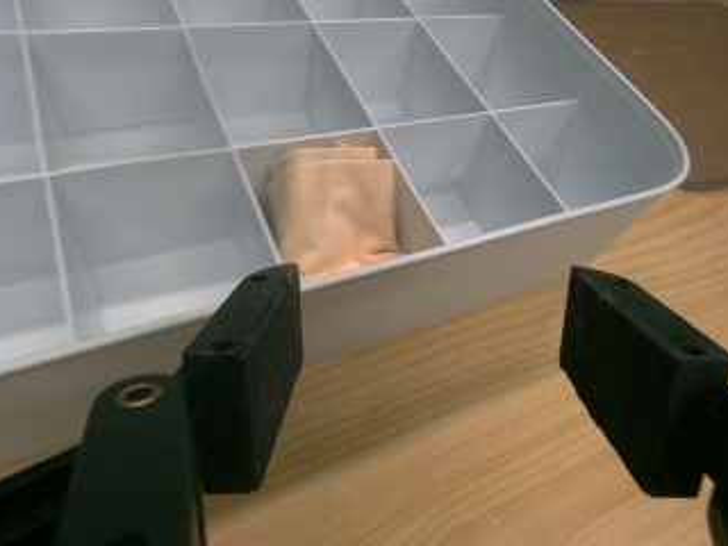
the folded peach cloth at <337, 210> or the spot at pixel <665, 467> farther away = folded peach cloth at <337, 210>
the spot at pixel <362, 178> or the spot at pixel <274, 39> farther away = spot at pixel <274, 39>
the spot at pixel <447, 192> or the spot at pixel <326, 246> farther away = spot at pixel <447, 192>
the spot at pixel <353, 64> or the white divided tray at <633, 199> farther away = spot at pixel <353, 64>
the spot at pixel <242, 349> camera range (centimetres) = 7.0
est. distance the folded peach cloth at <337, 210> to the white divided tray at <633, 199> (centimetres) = 11.4
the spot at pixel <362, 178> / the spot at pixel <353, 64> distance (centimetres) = 11.0
